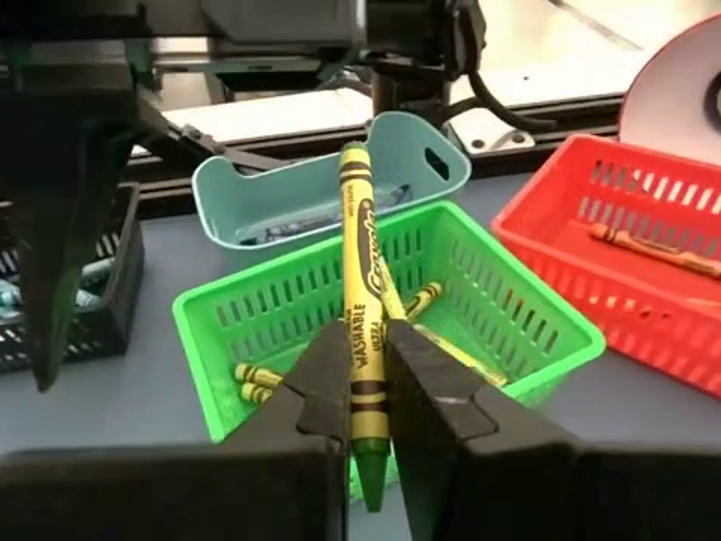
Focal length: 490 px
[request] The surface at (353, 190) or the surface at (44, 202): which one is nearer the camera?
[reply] the surface at (44, 202)
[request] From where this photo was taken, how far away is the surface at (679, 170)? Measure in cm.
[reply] 28.2 centimeters
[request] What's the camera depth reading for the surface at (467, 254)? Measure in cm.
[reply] 25.5 centimeters
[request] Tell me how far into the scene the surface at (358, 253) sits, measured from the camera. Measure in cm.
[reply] 11.5 centimeters
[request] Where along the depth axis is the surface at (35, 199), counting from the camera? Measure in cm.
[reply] 9.8 centimeters
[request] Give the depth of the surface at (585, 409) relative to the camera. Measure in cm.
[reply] 23.8 centimeters
